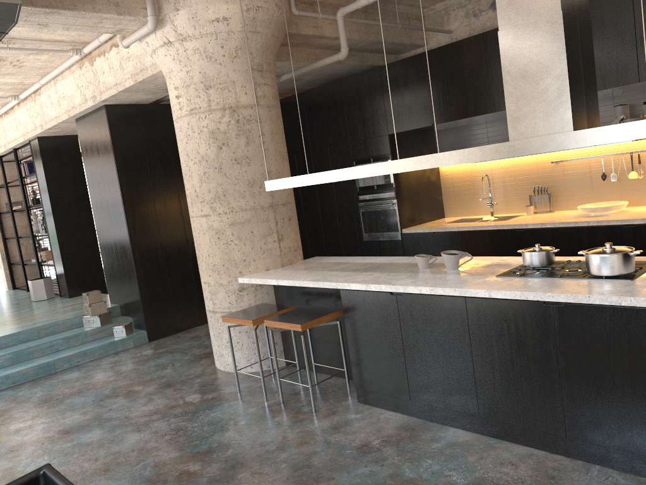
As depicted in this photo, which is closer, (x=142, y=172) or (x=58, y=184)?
(x=142, y=172)

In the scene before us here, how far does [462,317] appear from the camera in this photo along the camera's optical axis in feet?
11.4

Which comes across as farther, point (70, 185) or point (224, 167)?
point (70, 185)

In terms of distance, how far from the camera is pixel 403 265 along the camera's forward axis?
4547 millimetres

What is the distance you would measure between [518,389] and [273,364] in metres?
2.71

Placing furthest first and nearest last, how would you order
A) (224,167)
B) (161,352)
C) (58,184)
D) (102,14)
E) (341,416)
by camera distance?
(58,184) → (161,352) → (224,167) → (102,14) → (341,416)

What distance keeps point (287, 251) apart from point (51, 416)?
2.59m

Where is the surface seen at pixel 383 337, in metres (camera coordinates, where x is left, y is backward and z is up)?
(-0.43, -3.98, -0.68)

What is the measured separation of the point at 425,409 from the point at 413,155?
4.31 meters

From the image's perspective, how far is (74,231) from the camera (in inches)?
354

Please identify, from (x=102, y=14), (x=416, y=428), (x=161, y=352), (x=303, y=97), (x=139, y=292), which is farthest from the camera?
(x=303, y=97)

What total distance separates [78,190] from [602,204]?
7.61 metres

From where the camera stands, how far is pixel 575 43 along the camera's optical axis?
3.10 m

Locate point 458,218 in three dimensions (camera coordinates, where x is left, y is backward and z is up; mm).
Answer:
(-1828, -7521, 318)

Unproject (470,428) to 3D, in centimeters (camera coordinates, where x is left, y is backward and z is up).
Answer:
(-94, -359, -119)

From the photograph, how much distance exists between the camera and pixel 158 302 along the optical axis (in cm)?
728

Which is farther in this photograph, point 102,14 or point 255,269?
point 255,269

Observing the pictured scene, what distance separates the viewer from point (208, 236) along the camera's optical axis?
17.6 ft

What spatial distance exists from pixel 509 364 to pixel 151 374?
152 inches

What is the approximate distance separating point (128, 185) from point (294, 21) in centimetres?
290

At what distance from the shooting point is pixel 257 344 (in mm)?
4558

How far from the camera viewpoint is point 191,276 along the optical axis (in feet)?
25.0

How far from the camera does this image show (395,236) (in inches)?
287
